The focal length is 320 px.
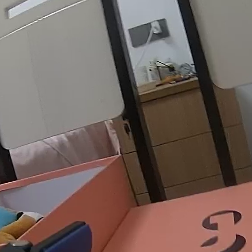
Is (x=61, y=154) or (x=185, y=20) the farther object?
(x=61, y=154)

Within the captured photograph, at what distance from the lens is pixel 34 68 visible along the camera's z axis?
63.7 centimetres

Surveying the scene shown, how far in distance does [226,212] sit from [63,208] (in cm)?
20.1

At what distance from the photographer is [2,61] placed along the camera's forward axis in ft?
2.170

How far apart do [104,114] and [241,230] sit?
0.338m

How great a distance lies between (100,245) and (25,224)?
0.601 ft

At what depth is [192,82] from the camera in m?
0.991

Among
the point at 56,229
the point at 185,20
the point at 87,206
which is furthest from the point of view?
the point at 185,20

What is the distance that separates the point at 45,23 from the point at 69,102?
16.8 centimetres

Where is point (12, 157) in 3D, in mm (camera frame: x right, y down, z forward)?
(-271, 70, 748)

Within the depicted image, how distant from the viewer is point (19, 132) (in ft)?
2.159

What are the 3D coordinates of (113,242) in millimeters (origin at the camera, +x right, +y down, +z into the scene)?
(-20, 150, 414)

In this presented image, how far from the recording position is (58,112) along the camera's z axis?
0.627m

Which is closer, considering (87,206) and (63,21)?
(87,206)

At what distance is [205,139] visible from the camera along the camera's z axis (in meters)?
1.015

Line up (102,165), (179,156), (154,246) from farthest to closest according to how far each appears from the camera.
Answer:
(179,156) > (102,165) > (154,246)

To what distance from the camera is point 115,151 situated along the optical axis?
1282 millimetres

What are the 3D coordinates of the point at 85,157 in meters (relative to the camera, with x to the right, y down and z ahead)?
(-0.134, 0.100, 1.072)

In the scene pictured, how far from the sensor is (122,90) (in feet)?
1.900

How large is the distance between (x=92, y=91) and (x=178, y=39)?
2.942 ft

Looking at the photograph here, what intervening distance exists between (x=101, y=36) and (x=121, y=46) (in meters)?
0.046

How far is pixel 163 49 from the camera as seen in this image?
1.414m

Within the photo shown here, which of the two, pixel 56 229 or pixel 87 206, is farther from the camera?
pixel 87 206
